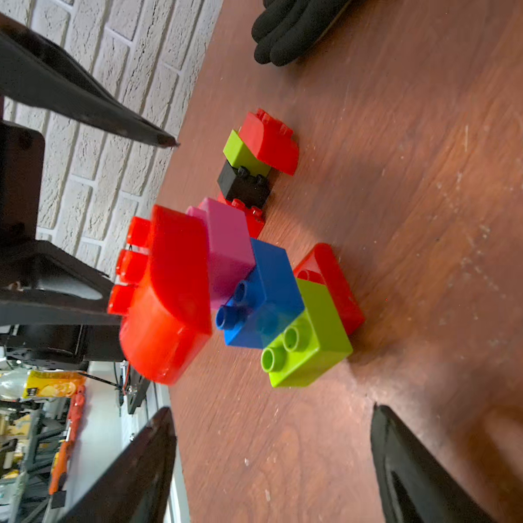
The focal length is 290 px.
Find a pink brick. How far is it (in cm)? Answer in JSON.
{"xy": [229, 244], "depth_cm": 11.1}
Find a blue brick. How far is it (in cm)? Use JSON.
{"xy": [270, 294], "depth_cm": 10.8}
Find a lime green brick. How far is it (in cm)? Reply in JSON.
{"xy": [310, 343], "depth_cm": 10.9}
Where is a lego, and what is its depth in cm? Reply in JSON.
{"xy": [239, 297], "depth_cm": 11.5}
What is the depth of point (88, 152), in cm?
57.3
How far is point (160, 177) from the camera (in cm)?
64.7
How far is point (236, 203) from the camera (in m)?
0.220
